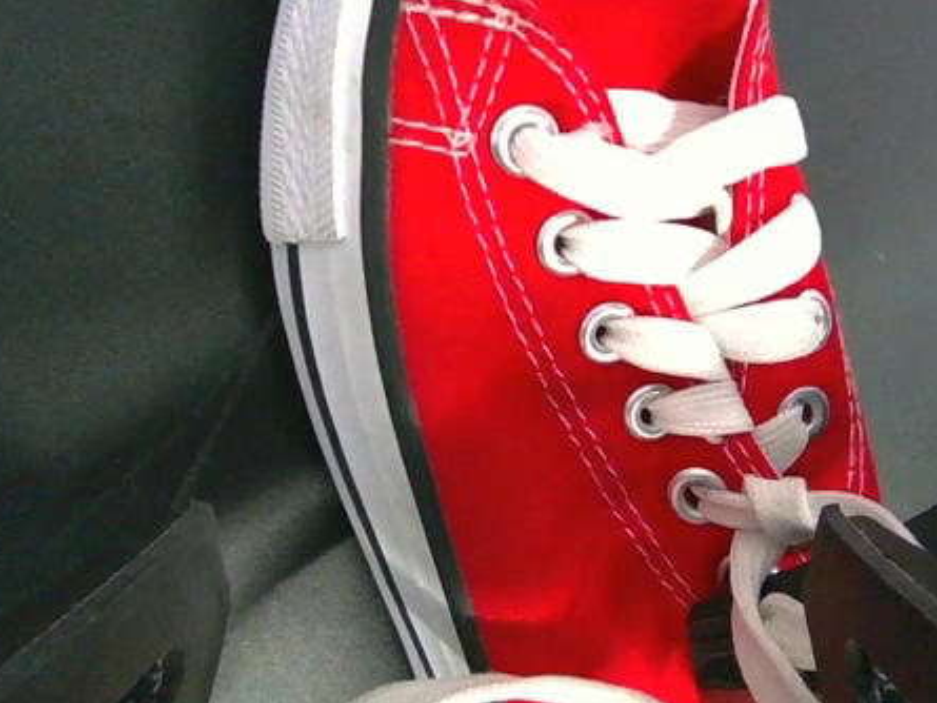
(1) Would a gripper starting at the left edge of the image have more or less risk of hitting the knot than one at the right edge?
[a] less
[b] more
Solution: [a] less
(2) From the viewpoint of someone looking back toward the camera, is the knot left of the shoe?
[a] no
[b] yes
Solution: [b] yes
